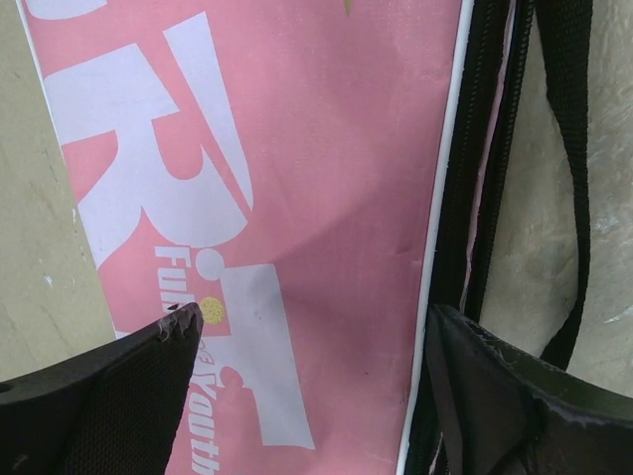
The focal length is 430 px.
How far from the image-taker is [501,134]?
0.126 m

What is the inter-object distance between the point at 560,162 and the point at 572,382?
0.080 m

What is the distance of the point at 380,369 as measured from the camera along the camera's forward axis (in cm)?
15.2

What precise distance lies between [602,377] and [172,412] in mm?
146

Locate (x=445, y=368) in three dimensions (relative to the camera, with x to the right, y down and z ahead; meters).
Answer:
(0.041, 0.041, 0.131)

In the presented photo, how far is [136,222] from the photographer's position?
7.23 inches

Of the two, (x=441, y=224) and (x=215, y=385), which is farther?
(x=215, y=385)

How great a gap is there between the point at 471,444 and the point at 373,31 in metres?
0.117

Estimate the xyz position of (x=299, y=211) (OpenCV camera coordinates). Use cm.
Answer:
(-0.6, -0.9, 14.9)

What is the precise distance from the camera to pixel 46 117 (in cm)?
23.5

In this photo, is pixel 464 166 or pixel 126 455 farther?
pixel 464 166

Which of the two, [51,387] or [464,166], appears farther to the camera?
[464,166]

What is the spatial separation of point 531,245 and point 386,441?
0.091 meters

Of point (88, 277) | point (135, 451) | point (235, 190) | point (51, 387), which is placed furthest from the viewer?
point (88, 277)

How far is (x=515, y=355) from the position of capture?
9.9 cm

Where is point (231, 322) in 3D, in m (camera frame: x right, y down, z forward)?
(-0.034, 0.034, 0.175)

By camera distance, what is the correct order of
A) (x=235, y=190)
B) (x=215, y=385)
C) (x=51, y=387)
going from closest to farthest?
(x=51, y=387) → (x=235, y=190) → (x=215, y=385)

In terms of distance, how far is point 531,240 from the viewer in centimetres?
14.5

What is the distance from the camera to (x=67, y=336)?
278mm

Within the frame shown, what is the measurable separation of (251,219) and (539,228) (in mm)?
102

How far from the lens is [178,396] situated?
0.128 meters

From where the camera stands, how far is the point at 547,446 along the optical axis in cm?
7.1
